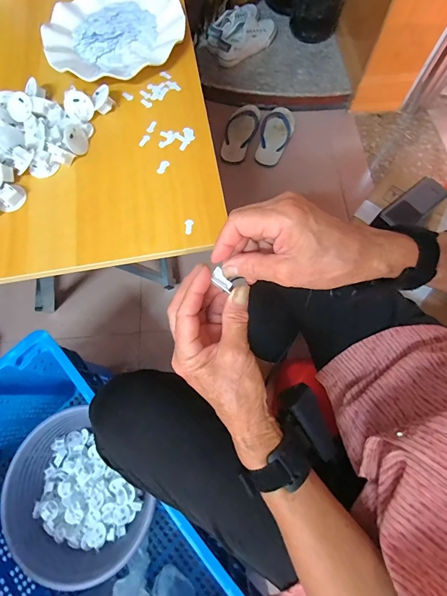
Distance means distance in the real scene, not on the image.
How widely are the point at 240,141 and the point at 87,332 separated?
74.4cm

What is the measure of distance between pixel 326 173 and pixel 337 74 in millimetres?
367

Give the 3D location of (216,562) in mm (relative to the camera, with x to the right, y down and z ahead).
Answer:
(-11, 341, 462)

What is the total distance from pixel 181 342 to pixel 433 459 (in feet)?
0.781

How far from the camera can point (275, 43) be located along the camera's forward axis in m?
1.074

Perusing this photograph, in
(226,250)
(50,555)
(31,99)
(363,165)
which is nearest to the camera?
(226,250)

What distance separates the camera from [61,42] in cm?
39.4

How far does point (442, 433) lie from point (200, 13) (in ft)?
4.597

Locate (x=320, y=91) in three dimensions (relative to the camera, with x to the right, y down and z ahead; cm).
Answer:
(31.8, -68.0, 102.3)

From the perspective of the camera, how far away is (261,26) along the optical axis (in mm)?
1055

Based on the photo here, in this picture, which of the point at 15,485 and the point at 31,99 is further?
the point at 15,485

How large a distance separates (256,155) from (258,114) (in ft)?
0.524

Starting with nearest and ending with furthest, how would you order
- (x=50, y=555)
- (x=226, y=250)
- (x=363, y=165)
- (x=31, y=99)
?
(x=226, y=250)
(x=31, y=99)
(x=50, y=555)
(x=363, y=165)

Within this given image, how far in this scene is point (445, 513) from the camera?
291 millimetres

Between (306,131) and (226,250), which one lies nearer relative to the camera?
(226,250)

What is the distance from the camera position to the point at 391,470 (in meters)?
0.322

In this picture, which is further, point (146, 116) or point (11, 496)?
point (11, 496)

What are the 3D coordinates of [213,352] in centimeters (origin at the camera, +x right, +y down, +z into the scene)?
(-0.9, 4.6, 28.9)

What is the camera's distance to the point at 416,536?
0.291 m

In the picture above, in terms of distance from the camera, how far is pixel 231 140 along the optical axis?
1.019m

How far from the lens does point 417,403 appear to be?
0.381 meters

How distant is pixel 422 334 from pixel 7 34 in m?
0.733

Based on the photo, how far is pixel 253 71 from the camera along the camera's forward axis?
1.076m
